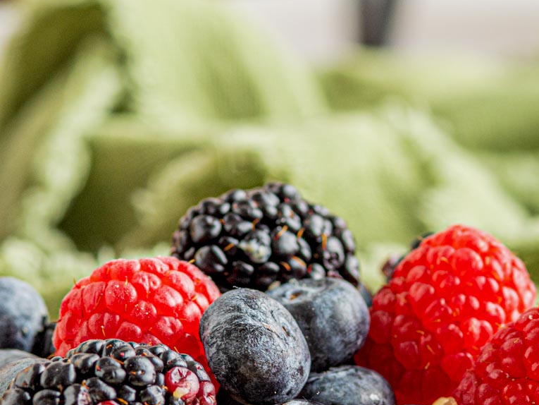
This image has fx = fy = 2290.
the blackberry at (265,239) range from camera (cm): 28.7
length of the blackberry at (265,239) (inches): 0.9
